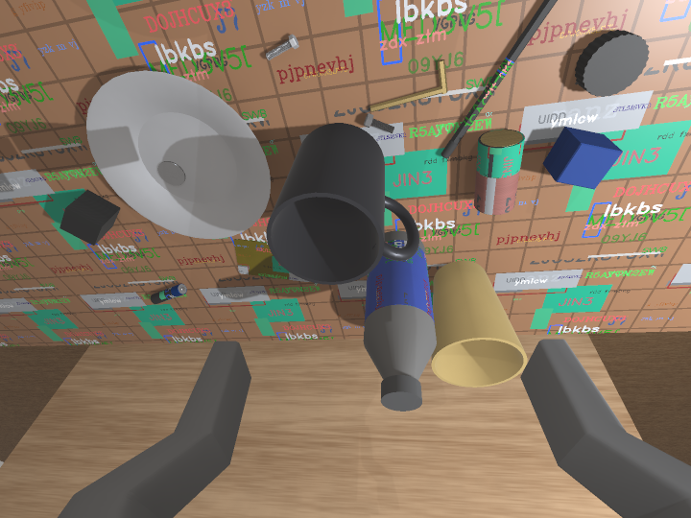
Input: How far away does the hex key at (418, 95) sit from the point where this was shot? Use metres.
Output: 0.264 m.
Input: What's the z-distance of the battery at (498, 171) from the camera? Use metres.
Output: 0.270 m.
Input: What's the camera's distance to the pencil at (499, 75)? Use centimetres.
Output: 24.8 cm.
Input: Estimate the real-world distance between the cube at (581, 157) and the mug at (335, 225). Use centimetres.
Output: 19.5 cm.
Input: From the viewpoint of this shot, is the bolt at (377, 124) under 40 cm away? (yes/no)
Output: Yes.
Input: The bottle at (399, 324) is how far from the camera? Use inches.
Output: 10.7 in.
